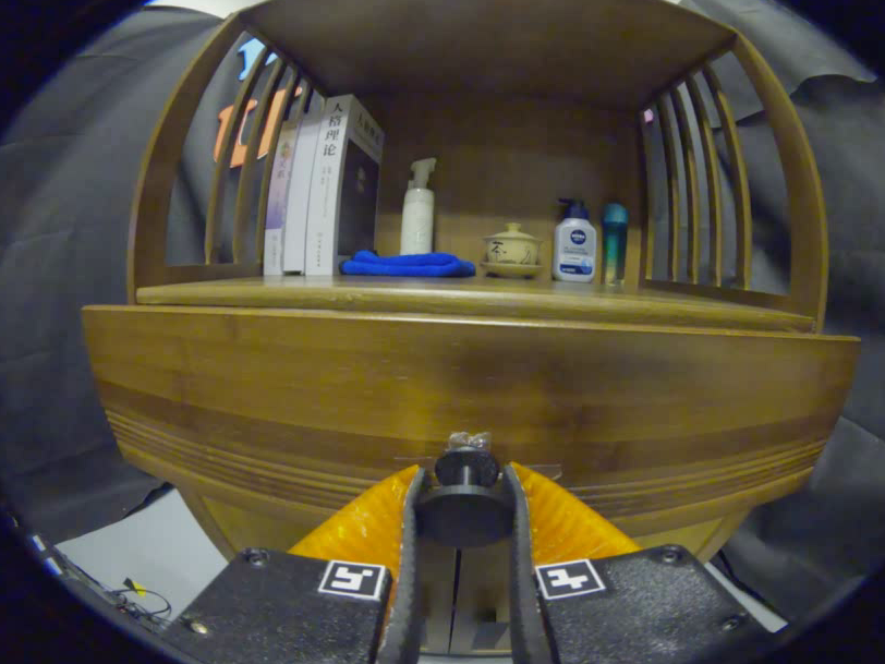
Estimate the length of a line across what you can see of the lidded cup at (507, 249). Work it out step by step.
Physical size ~ 7.4 cm
Edges: (484, 248), (540, 251)
Size in pixels = sqrt((540 - 484)**2 + (251 - 248)**2) = 56 px
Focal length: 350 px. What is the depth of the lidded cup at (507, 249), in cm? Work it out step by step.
Depth = focal length * physical size / size in pixels = 350 * 7.4 / 56 = 46.2 cm
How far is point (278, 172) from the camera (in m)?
0.337
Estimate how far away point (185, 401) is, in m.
0.154
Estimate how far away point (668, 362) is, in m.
0.148
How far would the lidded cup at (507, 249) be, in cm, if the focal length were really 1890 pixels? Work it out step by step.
Depth = focal length * physical size / size in pixels = 1890 * 7.4 / 56 = 249.8 cm
